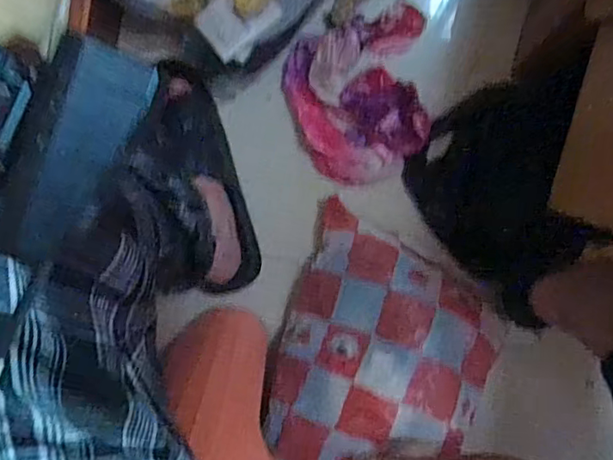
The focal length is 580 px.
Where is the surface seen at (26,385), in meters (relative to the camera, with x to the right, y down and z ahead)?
(-0.117, 0.065, 0.244)

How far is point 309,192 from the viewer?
0.66 meters

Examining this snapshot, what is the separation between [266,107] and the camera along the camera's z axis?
2.105 feet

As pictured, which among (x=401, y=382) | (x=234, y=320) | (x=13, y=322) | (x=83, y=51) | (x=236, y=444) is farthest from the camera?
(x=234, y=320)

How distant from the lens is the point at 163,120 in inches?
22.73

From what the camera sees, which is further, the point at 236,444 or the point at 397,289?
the point at 397,289

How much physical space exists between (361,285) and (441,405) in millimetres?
135

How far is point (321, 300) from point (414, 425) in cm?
15.1

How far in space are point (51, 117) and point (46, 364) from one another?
0.13m

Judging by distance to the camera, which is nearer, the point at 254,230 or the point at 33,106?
the point at 33,106

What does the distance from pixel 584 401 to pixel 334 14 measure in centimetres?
54.4

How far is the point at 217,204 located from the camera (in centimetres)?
58.2

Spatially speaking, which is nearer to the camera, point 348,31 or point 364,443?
point 364,443

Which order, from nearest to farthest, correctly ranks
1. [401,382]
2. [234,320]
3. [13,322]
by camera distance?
1. [13,322]
2. [401,382]
3. [234,320]

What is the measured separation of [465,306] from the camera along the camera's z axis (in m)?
0.57

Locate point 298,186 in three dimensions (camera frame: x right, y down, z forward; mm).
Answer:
(-9, -50, 664)

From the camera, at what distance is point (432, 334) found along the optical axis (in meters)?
0.55

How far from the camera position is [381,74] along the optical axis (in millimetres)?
605

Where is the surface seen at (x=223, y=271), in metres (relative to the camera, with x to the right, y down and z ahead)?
(-0.084, 0.041, 0.583)

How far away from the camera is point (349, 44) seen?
0.58m

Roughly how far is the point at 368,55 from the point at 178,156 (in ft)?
0.73

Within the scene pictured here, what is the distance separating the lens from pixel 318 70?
59.3 cm

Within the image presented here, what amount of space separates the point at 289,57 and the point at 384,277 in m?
0.26
